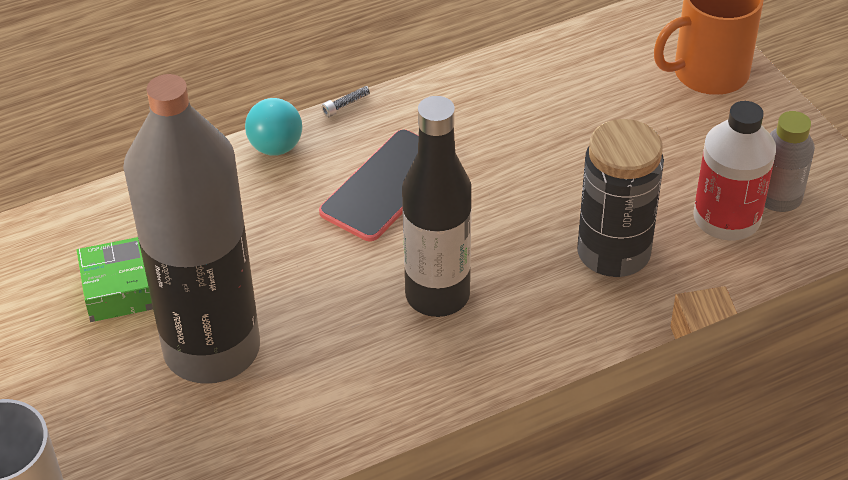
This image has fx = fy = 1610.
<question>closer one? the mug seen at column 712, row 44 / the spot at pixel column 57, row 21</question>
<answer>In the depth comparison of the mug seen at column 712, row 44 and the spot at pixel column 57, row 21, the closer one is the mug seen at column 712, row 44.</answer>
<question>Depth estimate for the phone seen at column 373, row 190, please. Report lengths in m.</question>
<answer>From where the picture was taken, the phone seen at column 373, row 190 is about 1.56 meters away.</answer>
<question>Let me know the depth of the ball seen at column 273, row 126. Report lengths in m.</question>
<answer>The ball seen at column 273, row 126 lies at roughly 1.57 meters from the camera.</answer>
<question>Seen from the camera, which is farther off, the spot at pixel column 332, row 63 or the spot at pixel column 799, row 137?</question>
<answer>From the camera's viewpoint, the farther of the spot at pixel column 332, row 63 and the spot at pixel column 799, row 137 is the spot at pixel column 332, row 63.</answer>
